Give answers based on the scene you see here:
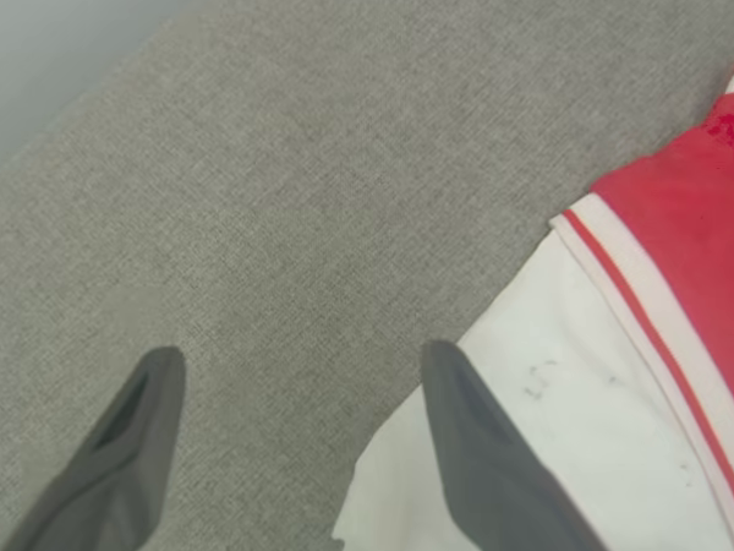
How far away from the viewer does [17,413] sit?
0.209 meters

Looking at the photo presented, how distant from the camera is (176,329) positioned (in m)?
0.214

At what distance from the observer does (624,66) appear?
238mm

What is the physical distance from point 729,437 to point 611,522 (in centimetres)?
4.5

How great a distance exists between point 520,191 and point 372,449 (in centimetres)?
10.6

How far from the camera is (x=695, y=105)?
0.755 feet

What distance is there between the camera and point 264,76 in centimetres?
25.2

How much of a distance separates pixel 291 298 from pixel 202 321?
0.034m

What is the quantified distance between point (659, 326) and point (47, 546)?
187mm

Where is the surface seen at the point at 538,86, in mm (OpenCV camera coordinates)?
(66, -72, 237)

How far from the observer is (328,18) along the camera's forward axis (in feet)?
0.852

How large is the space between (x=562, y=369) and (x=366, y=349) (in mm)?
65

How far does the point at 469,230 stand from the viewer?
0.716ft

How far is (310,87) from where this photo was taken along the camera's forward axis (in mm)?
247

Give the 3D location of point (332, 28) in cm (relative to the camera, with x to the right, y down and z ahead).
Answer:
(-1.5, -10.3, 25.7)

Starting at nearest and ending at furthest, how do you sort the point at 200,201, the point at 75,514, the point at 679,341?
the point at 75,514 < the point at 679,341 < the point at 200,201

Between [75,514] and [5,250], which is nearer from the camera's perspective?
[75,514]

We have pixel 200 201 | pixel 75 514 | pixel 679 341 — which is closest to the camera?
pixel 75 514

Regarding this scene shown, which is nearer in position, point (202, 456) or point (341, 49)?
point (202, 456)

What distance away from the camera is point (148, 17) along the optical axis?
41.9 cm

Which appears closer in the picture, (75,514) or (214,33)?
(75,514)

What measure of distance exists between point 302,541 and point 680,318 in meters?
0.141

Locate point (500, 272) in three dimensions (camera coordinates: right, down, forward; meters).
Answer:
(0.047, -0.001, 0.212)
